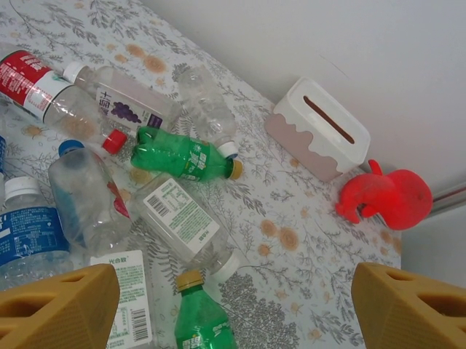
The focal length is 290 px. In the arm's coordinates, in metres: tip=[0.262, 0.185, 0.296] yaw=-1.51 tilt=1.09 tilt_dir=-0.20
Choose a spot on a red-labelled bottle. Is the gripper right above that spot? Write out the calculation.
Red-labelled bottle: at (22, 76)
Going straight down, the gripper lands at: (126, 329)
Error right in the image ~ -0.167 m
Error up in the image ~ 0.247 m
Image right, in the arm's axes = (cos(yaw), sin(yaw)) = (cos(-1.51), sin(-1.51)) = (0.061, -0.998)
Image up, in the arm's axes = (-sin(yaw), cos(yaw)) = (0.998, 0.061)
Move = error right * image right + error up * image up = -0.167 * (0.061, -0.998) + 0.247 * (0.998, 0.061) = (0.236, 0.182) m
Target = tip + move = (0.262, 0.185) + (0.236, 0.182) = (0.498, 0.367) m
Length of the move = sqrt(0.236**2 + 0.182**2) = 0.298 m
Lined up (within 0.02 m)? 0.298 >= 0.02, so no
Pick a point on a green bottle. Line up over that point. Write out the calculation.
Green bottle: at (183, 155)
Going straight down, the gripper lands at: (126, 329)
Error right in the image ~ 0.032 m
Error up in the image ~ 0.206 m
Image right, in the arm's axes = (cos(yaw), sin(yaw)) = (cos(-1.51), sin(-1.51)) = (0.061, -0.998)
Image up, in the arm's axes = (-sin(yaw), cos(yaw)) = (0.998, 0.061)
Move = error right * image right + error up * image up = 0.032 * (0.061, -0.998) + 0.206 * (0.998, 0.061) = (0.208, -0.019) m
Target = tip + move = (0.262, 0.185) + (0.208, -0.019) = (0.470, 0.166) m
Length of the move = sqrt(0.208**2 + (-0.019)**2) = 0.209 m
Lined up to begin with (within 0.02 m)? 0.209 >= 0.02, so no
